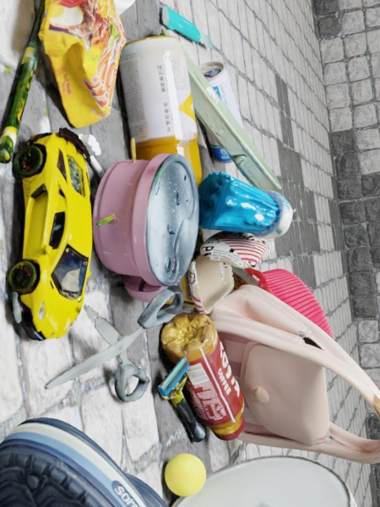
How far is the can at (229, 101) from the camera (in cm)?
105.5
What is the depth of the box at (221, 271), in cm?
83.1
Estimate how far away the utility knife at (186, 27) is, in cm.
103.7
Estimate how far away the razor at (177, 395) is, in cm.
80.6
